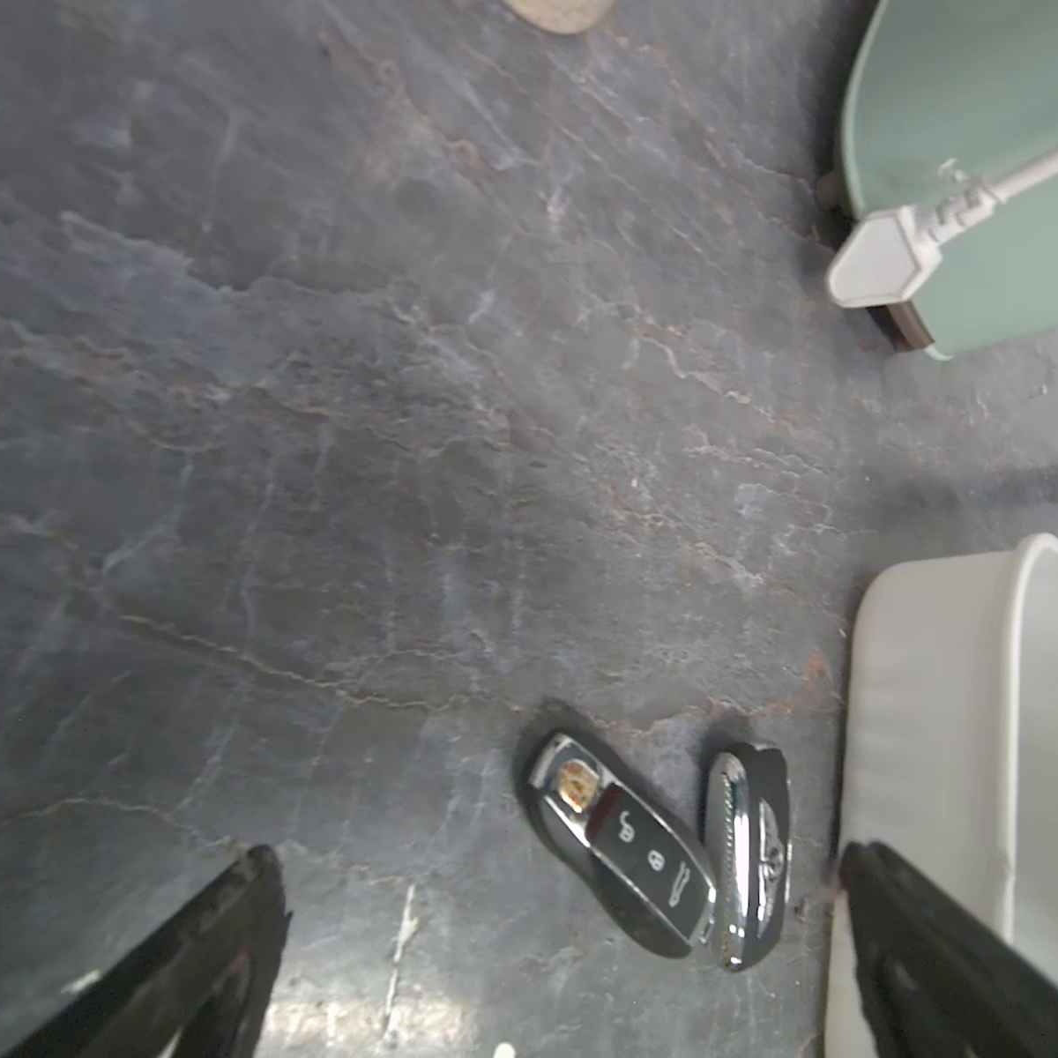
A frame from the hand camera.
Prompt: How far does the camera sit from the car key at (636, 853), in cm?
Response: 15.7 centimeters

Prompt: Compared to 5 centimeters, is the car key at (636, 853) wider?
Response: no

